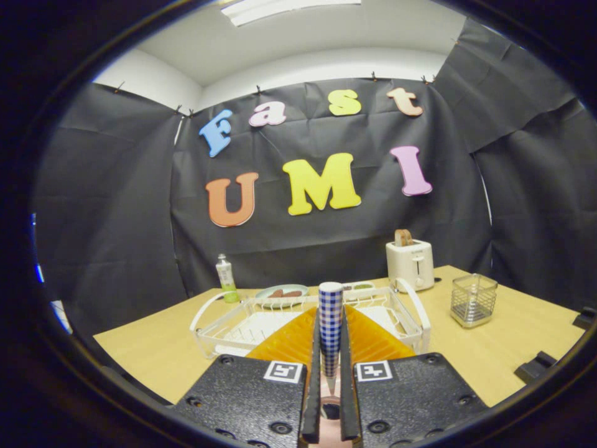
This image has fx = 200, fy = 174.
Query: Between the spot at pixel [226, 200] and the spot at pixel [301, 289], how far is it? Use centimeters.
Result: 64.8 centimeters
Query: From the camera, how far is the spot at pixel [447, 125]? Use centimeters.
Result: 78.9 centimeters
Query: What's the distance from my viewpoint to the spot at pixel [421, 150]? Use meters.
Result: 0.828 meters
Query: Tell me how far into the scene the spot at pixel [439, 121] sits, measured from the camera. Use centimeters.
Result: 80.6 centimeters
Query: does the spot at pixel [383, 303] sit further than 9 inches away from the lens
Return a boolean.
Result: true
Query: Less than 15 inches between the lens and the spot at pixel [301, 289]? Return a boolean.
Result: false
